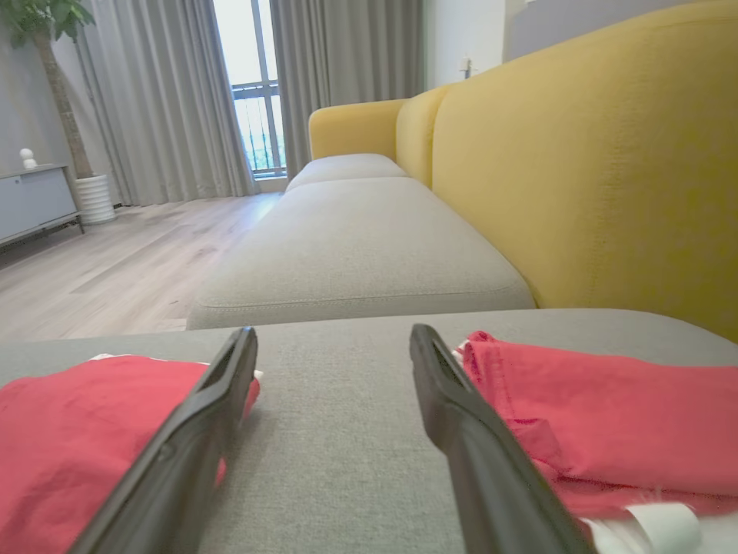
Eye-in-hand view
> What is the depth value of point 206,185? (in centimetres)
approximately 356.6 cm
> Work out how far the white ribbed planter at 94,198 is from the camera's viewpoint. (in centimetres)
approximately 279.2 cm
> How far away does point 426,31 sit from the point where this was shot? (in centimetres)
approximately 315.0 cm
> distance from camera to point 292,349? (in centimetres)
approximately 35.4 cm
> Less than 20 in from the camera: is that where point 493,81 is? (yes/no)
no
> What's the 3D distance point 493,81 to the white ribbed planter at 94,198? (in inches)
approximately 120.5 in
